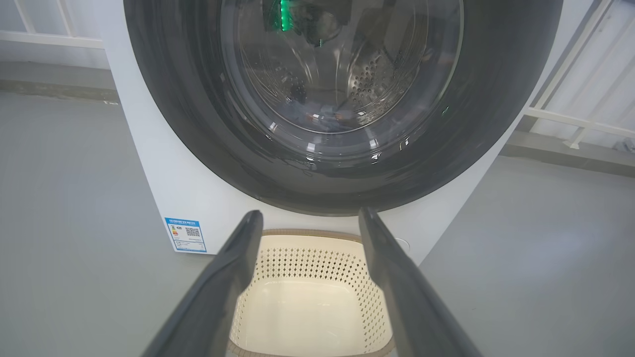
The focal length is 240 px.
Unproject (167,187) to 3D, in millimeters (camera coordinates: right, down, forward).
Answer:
(-265, 22, 419)

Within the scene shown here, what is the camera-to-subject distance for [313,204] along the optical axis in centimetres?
40.1

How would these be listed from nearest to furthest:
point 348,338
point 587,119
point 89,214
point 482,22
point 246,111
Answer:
point 482,22
point 246,111
point 348,338
point 89,214
point 587,119

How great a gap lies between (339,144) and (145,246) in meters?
0.52

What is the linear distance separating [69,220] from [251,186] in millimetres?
558

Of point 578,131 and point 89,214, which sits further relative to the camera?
point 578,131

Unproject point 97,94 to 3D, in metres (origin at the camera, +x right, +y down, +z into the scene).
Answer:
(-0.907, -0.329, 0.949)

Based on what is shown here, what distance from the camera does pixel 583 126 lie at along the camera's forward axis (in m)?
1.14

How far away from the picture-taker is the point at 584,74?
40.87 inches

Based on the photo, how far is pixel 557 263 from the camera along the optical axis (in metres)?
0.70

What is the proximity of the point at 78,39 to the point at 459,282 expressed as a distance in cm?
165.6

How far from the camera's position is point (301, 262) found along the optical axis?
523mm

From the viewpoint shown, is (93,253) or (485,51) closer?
(485,51)

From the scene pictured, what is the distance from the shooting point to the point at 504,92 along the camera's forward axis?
0.946ft

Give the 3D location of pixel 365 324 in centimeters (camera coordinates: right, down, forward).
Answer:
(9.3, 29.4, 47.0)

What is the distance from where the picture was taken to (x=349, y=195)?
39.1 centimetres

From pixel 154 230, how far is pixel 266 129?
447 mm

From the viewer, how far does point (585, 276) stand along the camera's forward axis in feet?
2.19

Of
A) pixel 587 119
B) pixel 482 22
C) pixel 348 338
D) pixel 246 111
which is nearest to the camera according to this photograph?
pixel 482 22

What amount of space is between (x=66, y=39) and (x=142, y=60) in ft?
3.95

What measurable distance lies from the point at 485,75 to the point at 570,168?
1368 mm

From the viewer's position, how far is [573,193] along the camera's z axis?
40.76 inches

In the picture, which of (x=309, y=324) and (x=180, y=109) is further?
(x=309, y=324)
